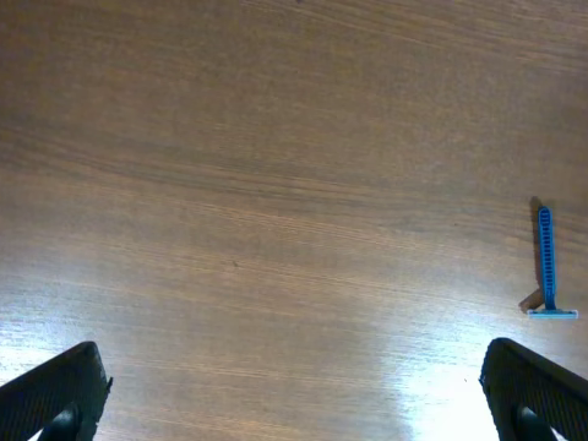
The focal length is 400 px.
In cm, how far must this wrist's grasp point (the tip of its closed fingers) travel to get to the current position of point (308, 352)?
31.9

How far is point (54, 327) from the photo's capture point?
37.9cm

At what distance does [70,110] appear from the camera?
350 mm

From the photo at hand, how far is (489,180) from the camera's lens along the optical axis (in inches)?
15.01

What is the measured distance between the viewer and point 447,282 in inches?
15.53

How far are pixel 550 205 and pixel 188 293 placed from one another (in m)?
0.366

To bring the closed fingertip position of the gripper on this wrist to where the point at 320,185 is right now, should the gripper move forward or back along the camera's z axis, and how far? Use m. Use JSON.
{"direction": "forward", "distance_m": 0.277}

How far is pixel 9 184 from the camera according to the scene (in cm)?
35.7

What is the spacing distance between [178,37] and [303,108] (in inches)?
4.89

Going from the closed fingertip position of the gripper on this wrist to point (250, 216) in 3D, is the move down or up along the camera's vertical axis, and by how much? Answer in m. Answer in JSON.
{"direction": "up", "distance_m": 0.038}

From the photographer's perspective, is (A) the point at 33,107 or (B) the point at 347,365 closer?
(A) the point at 33,107

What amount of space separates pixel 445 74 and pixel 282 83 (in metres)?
0.151

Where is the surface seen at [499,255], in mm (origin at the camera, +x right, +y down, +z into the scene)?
(205, 35, 393)

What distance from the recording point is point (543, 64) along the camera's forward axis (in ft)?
1.204

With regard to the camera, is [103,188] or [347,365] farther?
[347,365]

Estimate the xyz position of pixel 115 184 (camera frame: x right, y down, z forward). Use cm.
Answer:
(-16.1, -3.3, 36.2)

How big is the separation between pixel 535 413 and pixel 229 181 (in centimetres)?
31.8

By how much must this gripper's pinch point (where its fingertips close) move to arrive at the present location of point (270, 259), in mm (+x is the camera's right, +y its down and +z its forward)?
(-23, 3, 285)

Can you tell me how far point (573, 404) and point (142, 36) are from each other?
38.1 centimetres

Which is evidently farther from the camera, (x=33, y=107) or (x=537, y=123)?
(x=537, y=123)

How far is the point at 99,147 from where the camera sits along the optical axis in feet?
1.168

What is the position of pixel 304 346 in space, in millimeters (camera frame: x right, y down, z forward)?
(11, 125, 397)

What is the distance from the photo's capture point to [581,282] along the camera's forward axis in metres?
0.403

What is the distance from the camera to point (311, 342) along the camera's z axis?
1.301ft

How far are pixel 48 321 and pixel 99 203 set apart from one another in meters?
0.126
